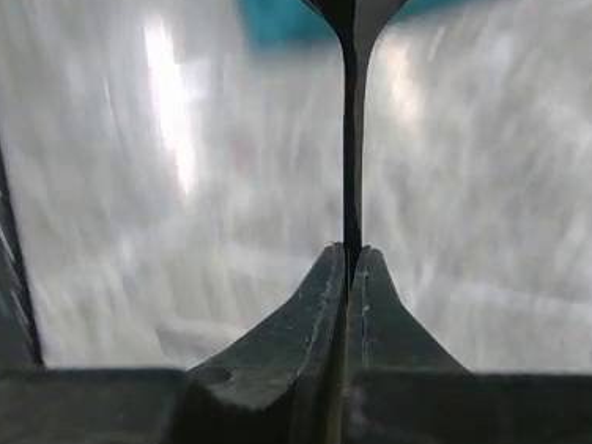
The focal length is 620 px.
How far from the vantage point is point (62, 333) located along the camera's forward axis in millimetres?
365

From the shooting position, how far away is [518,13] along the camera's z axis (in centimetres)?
34.1

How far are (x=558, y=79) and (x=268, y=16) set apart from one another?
0.553 feet

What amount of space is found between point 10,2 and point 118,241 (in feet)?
0.500

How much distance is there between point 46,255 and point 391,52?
0.226 m

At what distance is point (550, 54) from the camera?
1.114ft

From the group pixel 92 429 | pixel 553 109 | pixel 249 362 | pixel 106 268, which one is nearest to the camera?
pixel 92 429

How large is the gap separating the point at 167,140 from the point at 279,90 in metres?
0.069

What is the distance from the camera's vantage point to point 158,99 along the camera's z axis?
0.361 meters

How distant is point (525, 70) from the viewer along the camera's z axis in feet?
1.119

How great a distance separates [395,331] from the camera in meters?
0.092

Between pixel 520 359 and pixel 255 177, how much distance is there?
0.596 feet

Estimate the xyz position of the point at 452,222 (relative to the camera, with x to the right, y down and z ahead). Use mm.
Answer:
(89, 0, 344)

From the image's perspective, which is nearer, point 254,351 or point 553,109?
point 254,351

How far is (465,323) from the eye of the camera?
34.3cm

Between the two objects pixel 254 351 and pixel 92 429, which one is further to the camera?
pixel 254 351

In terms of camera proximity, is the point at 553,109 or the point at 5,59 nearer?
the point at 553,109

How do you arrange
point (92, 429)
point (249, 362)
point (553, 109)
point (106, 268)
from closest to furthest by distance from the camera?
point (92, 429), point (249, 362), point (553, 109), point (106, 268)

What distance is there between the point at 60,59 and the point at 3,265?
0.120 m

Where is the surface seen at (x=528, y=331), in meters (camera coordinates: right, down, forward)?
(0.131, 0.062, 0.340)

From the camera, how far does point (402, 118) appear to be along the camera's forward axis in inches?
13.69

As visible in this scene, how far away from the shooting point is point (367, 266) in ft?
0.412

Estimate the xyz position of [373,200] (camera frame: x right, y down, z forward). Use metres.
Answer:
(0.045, -0.012, 0.349)
